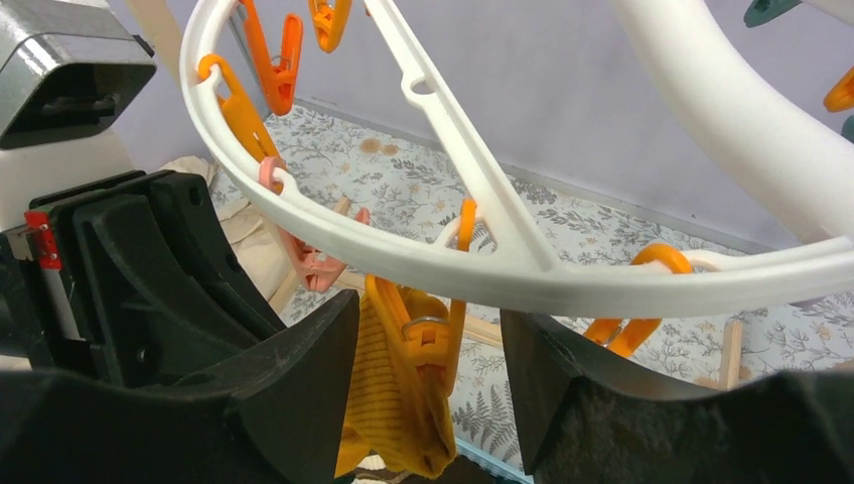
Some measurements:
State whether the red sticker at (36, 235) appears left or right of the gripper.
left
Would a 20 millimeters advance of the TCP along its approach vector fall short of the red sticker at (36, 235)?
no
